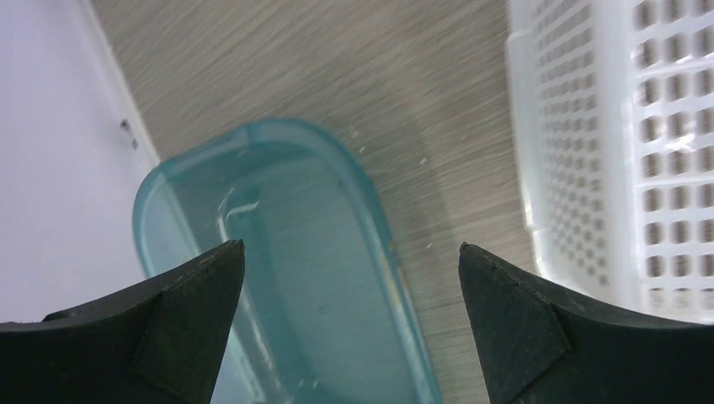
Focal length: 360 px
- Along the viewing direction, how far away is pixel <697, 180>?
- around 0.153 m
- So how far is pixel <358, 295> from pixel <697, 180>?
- around 0.268 m
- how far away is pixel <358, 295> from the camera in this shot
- around 0.356 m
